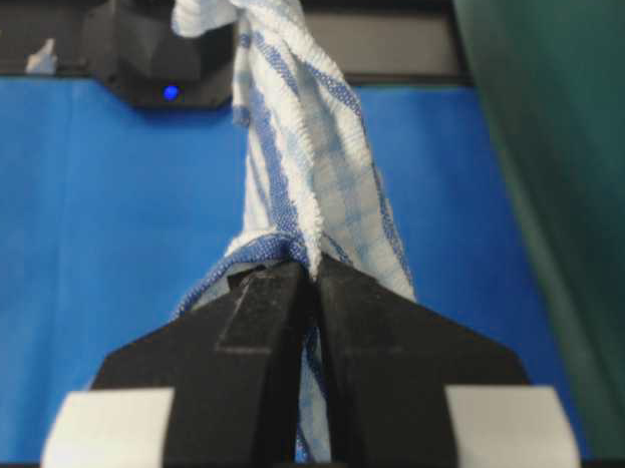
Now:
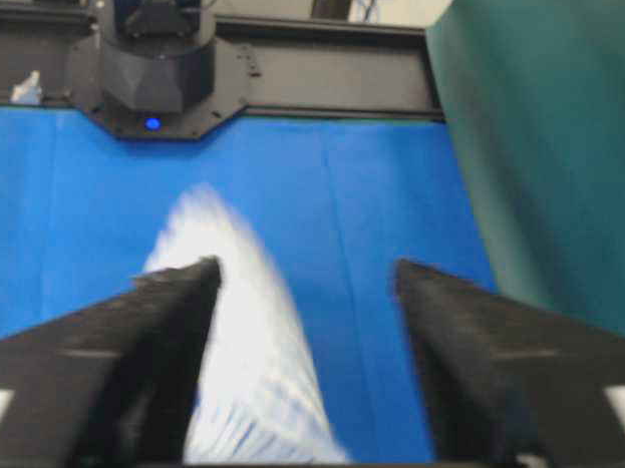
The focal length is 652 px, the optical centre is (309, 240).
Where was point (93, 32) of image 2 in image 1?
out of view
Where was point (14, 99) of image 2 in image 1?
[29, 69]
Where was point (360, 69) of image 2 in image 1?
[385, 33]
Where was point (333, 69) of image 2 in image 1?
[356, 33]
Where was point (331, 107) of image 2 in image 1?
[355, 73]
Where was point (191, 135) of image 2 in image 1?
[208, 104]
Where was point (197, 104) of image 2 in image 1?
[214, 72]
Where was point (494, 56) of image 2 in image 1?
[526, 15]
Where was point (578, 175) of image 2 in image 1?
[617, 138]
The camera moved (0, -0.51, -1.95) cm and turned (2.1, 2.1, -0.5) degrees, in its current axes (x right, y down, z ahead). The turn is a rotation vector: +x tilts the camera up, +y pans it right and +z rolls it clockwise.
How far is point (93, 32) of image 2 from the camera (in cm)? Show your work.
Match in image 1: out of view, so can't triangulate
Estimated depth ≈ 69.4 cm
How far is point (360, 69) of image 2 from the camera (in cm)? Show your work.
Match in image 1: (385, 33)
Lens distortion: small
With the camera's turn undone = (385, 33) rotated by (-2.1, -2.1, 0.5) degrees = (362, 60)
Shift in y = 60 - 69 = -9 px, too small to triangulate
Estimated depth ≈ 74.7 cm
